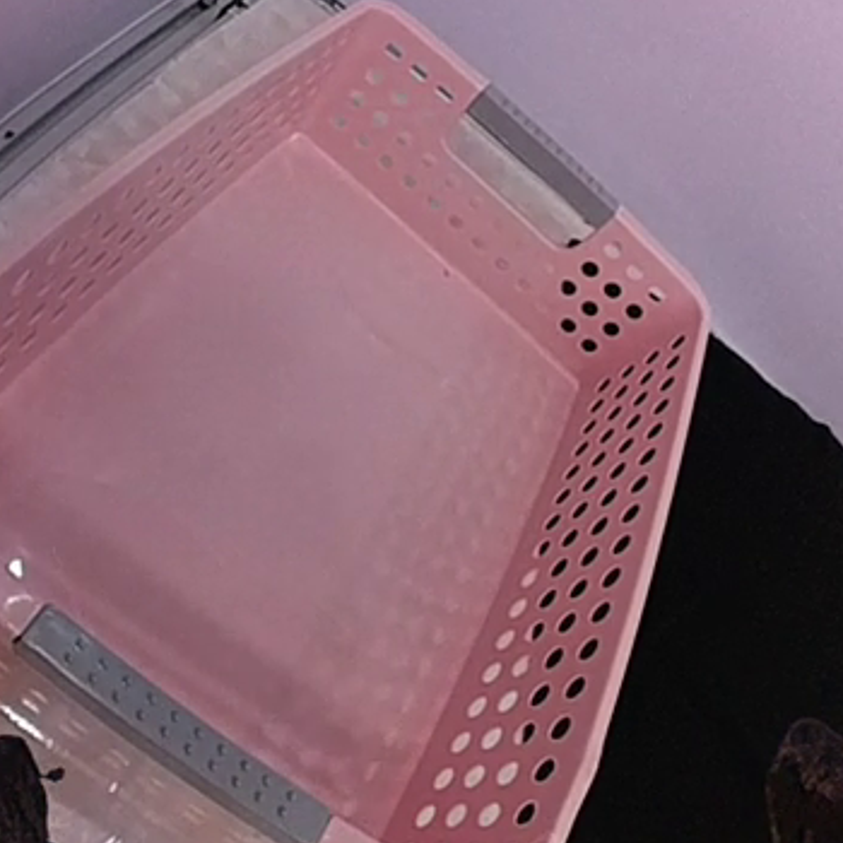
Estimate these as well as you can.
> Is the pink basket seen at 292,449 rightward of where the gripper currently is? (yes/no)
no
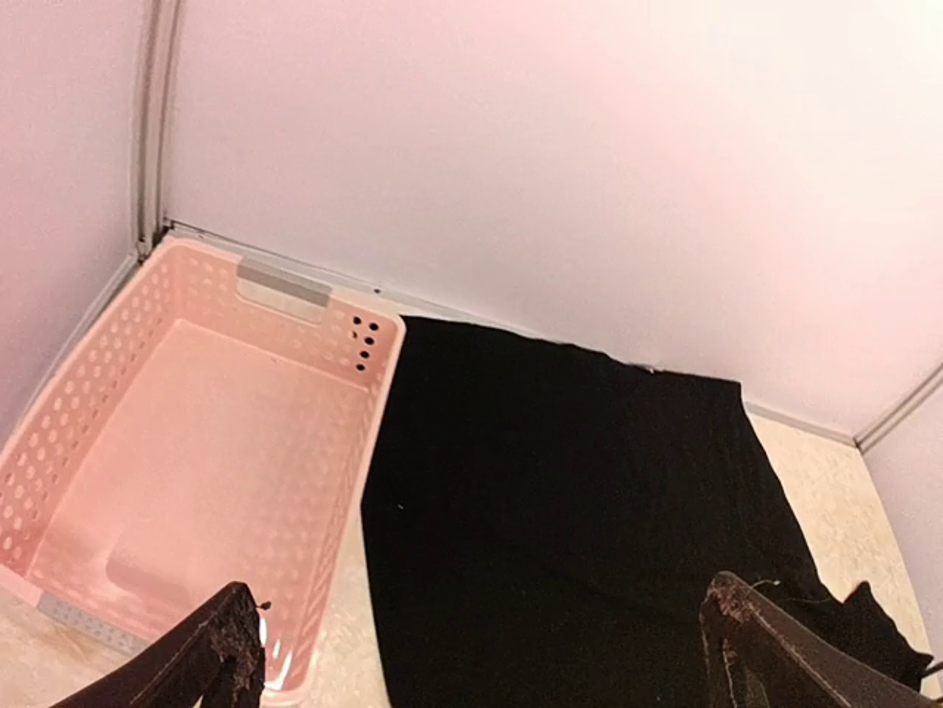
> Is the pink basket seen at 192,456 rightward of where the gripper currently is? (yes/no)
no
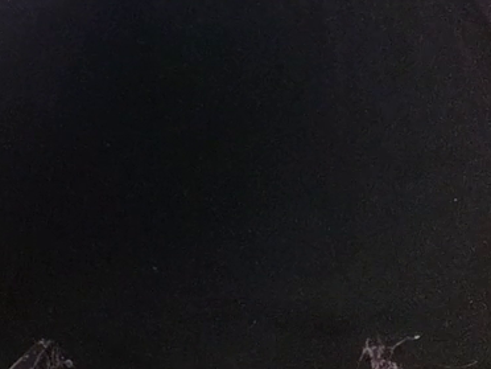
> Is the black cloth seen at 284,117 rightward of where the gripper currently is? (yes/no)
yes
